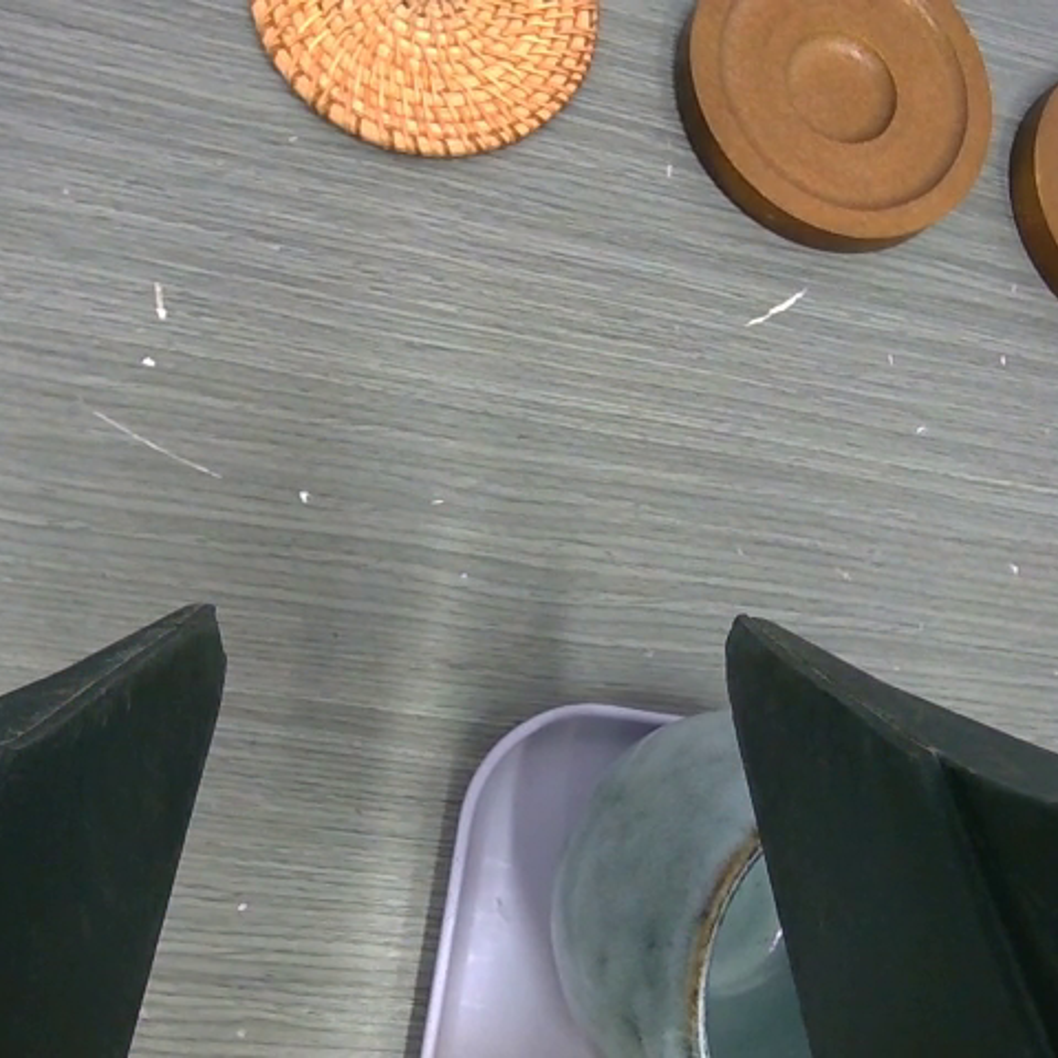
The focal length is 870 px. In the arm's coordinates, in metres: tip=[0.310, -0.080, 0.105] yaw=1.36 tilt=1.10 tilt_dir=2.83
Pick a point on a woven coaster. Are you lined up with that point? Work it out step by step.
Woven coaster: pixel (424, 65)
Going straight down, the gripper lands at: (407, 660)
Gap right in the picture ~ -0.003 m
Gap up in the picture ~ 0.175 m
Picture right, in the arm's axes = (cos(yaw), sin(yaw)) = (cos(1.36), sin(1.36)) = (0.209, 0.978)
Picture up, in the arm's axes = (-sin(yaw), cos(yaw)) = (-0.978, 0.209)
Move = gap right * picture right + gap up * picture up = -0.003 * (0.209, 0.978) + 0.175 * (-0.978, 0.209) = (-0.172, 0.034) m
Goal = tip + move = (0.310, -0.080) + (-0.172, 0.034) = (0.138, -0.046) m
Distance to move = sqrt((-0.172)**2 + 0.034**2) = 0.175 m
Lined up (within 0.02 m)? 0.175 >= 0.02, so no
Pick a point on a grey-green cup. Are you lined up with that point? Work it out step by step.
Grey-green cup: pixel (660, 891)
Going straight down, the gripper lands at: (407, 660)
Gap right in the picture ~ 0.038 m
Gap up in the picture ~ -0.046 m
Picture right, in the arm's axes = (cos(yaw), sin(yaw)) = (cos(1.36), sin(1.36)) = (0.209, 0.978)
Picture up, in the arm's axes = (-sin(yaw), cos(yaw)) = (-0.978, 0.209)
Move = gap right * picture right + gap up * picture up = 0.038 * (0.209, 0.978) + (-0.046) * (-0.978, 0.209) = (0.053, 0.028) m
Goal = tip + move = (0.310, -0.080) + (0.053, 0.028) = (0.363, -0.052) m
Distance to move = sqrt(0.053**2 + 0.028**2) = 0.060 m
Lined up (within 0.02 m)? 0.060 >= 0.02, so no
